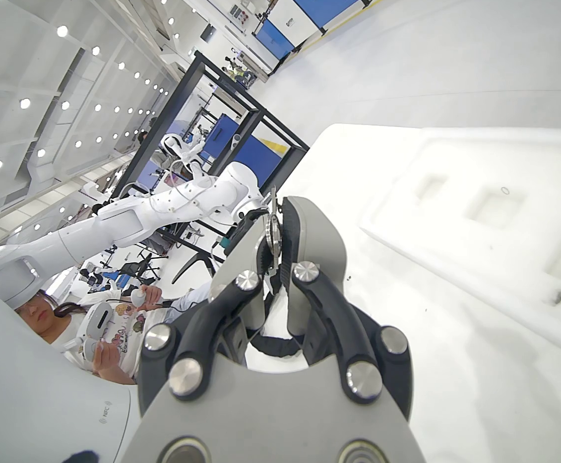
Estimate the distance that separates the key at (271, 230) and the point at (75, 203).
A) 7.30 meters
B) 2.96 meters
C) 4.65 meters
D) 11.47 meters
A
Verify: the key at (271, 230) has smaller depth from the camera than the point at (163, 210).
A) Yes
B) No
A
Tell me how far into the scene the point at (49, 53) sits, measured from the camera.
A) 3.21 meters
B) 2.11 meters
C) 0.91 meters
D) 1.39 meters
A
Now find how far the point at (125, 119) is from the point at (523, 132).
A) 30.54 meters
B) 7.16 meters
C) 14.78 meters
B
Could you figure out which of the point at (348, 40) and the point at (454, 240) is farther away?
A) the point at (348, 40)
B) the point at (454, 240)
A
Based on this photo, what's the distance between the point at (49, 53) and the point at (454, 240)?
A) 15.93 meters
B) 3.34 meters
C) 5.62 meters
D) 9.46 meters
C
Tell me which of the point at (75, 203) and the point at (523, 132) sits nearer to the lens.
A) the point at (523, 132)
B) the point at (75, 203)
A
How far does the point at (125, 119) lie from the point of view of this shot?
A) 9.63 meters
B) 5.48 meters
B
